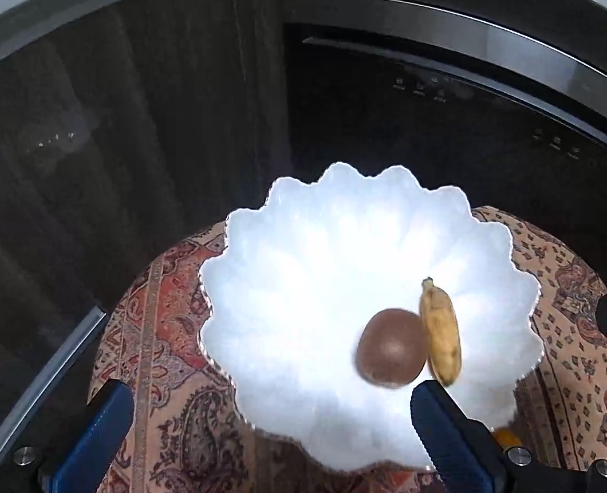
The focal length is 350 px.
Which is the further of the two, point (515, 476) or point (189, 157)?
point (189, 157)

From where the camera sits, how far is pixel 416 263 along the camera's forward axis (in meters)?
0.34

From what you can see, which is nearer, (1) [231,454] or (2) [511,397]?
(2) [511,397]

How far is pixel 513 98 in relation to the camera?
347 millimetres

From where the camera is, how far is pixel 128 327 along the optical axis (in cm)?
31.3

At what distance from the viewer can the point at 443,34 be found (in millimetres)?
340

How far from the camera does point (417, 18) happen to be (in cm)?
34.1

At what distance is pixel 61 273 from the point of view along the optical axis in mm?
323

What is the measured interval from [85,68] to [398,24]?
1.151 feet

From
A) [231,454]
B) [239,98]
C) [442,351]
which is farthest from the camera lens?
[239,98]

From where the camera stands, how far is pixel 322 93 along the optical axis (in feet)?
1.61

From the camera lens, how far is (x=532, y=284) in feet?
0.85

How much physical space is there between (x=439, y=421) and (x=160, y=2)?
1.415ft

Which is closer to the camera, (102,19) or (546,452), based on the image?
(546,452)

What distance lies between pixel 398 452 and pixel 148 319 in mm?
259

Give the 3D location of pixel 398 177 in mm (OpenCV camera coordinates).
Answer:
(98, -72, 350)

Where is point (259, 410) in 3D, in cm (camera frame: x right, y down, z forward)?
(-2.8, 10.9, 21.5)

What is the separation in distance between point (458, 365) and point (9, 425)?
508 millimetres

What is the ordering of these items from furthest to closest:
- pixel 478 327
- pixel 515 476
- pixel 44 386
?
pixel 44 386 → pixel 478 327 → pixel 515 476

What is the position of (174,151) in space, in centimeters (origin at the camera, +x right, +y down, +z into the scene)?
(-16.3, -12.5, 42.1)

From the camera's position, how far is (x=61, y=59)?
23.4 centimetres

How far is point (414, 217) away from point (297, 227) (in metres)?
0.12

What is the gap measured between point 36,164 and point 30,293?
0.14 meters
